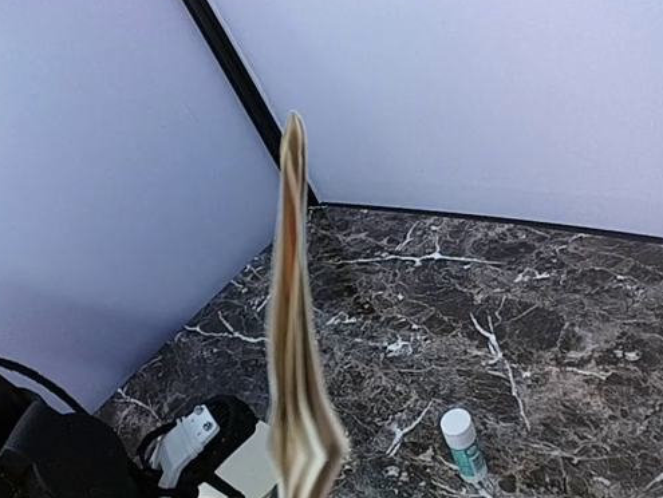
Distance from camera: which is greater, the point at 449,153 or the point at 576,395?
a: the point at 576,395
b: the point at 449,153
b
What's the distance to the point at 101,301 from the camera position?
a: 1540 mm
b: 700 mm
b
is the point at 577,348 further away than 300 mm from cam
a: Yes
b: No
a
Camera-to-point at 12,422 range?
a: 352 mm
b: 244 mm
b
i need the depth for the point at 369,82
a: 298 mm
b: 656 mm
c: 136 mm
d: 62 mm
b
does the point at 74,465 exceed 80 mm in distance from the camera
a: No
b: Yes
b
